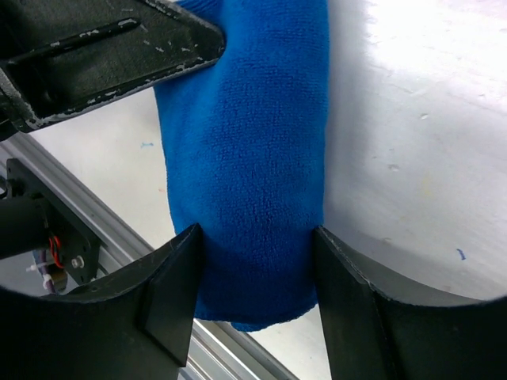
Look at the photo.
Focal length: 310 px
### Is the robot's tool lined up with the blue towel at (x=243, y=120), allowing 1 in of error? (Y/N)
N

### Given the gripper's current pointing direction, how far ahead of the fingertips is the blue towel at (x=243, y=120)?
I'd say 2.1 cm.

